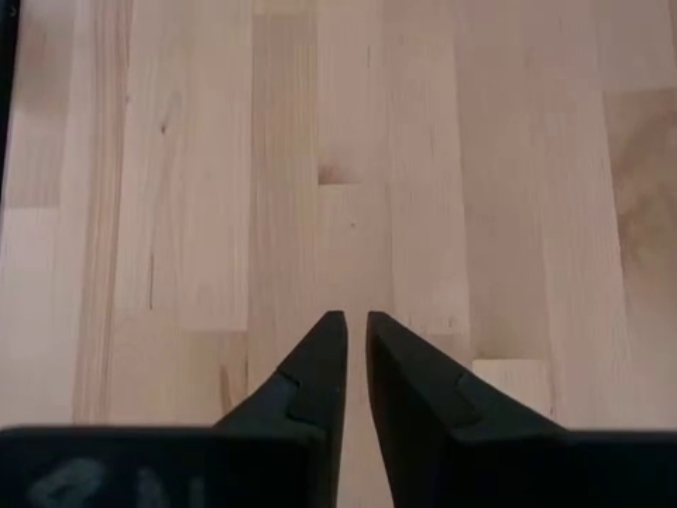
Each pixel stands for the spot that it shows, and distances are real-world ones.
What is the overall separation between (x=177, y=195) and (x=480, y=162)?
0.206m

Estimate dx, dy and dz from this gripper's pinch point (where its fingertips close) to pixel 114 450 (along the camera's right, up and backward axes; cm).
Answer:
(-2.2, 0.3, 7.7)

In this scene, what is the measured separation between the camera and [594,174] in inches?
11.74

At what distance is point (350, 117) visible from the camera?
31.3 centimetres

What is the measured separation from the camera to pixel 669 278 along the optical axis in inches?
11.29

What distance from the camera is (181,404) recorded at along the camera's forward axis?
292 mm

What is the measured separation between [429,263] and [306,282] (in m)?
0.080

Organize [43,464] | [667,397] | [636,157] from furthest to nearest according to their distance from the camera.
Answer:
[636,157] > [667,397] > [43,464]

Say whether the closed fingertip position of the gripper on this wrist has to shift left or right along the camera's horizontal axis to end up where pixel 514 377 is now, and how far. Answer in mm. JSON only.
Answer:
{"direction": "right", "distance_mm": 102}

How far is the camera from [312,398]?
6.4cm

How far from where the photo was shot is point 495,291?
0.956 ft

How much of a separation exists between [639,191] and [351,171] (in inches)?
7.18

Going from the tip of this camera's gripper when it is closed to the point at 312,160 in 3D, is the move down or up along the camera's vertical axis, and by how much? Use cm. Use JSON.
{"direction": "up", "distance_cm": 8.2}

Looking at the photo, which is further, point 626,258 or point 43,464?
point 626,258

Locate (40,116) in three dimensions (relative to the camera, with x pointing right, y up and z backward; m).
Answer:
(-0.223, 0.103, -0.327)

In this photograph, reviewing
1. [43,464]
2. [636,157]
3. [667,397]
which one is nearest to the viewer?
[43,464]

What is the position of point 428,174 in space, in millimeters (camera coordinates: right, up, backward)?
(59, 53, -304)

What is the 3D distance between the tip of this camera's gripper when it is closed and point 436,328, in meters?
0.191

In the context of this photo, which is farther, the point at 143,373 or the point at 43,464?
the point at 143,373

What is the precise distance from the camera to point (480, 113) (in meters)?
0.308

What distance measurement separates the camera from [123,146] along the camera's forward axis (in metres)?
0.319

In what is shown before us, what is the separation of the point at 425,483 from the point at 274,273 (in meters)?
0.236

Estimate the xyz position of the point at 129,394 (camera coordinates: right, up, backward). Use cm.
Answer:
(-13.9, -9.3, -29.5)

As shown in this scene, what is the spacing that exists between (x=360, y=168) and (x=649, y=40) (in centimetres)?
20.9

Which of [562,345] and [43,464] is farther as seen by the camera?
[562,345]

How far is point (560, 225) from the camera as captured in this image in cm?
29.5

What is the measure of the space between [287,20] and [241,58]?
0.140 feet
